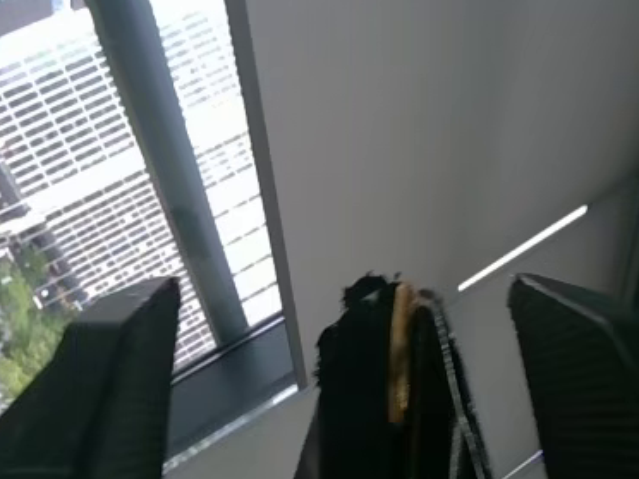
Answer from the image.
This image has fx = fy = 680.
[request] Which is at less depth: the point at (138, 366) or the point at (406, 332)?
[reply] point at (138, 366)
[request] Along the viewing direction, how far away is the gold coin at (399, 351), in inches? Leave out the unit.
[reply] 4.3
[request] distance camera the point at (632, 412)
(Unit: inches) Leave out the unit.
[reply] 2.8
